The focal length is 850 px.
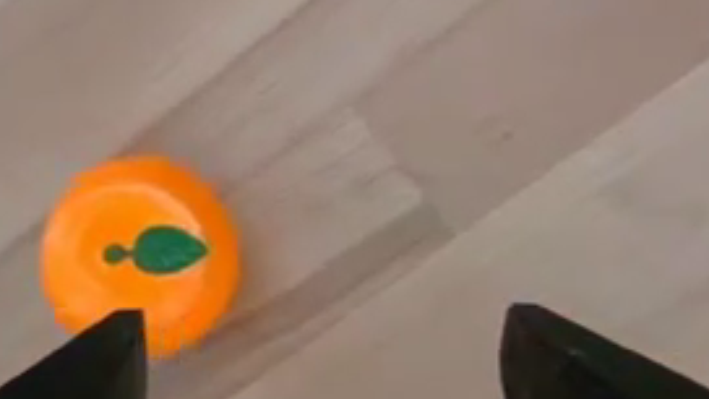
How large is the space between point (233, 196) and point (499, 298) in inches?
2.95

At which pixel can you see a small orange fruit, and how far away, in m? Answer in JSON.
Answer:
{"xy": [139, 254], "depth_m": 0.192}

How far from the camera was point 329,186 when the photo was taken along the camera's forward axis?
230 millimetres

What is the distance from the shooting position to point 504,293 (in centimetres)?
22.6

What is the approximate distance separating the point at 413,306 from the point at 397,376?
0.74 inches

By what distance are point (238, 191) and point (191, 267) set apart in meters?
0.04

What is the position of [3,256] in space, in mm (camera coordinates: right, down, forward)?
(-99, 16, 227)

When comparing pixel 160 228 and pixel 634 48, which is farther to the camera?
pixel 634 48

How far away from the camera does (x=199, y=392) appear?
8.75 inches

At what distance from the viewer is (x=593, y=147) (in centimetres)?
23.2

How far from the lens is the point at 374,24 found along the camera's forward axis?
0.775 ft

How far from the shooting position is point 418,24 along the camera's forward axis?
23.6 centimetres

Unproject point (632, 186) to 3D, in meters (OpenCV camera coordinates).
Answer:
(0.070, -0.003, 0.230)

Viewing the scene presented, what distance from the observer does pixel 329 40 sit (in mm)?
236

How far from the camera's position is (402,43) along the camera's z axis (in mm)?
235
